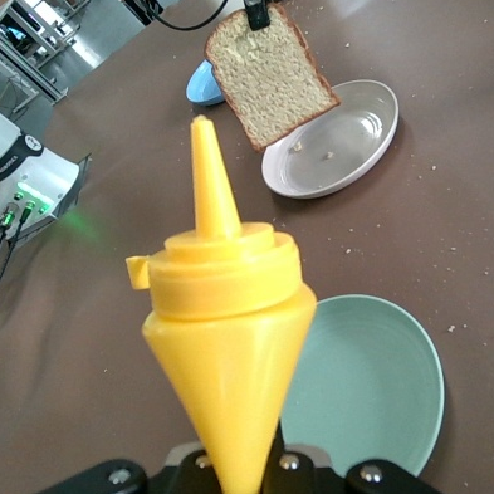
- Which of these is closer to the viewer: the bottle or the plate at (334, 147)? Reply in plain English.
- That's the bottle.
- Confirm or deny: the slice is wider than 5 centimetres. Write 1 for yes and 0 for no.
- 1
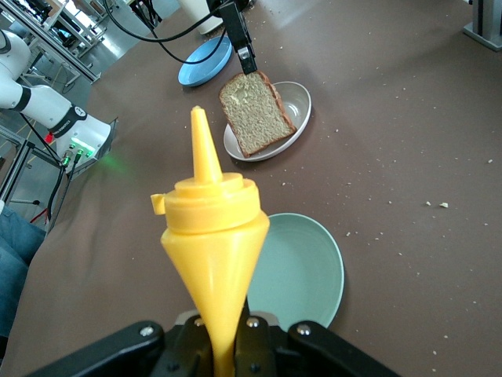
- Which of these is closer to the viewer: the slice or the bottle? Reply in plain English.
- That's the bottle.
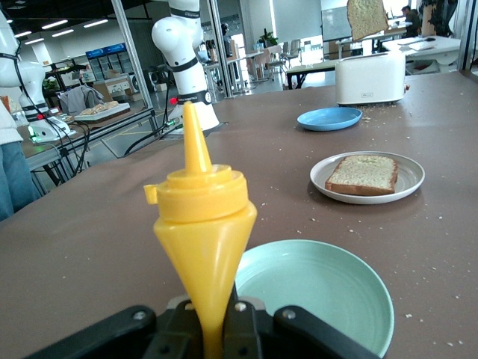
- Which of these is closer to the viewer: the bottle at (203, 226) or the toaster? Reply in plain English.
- That's the bottle.
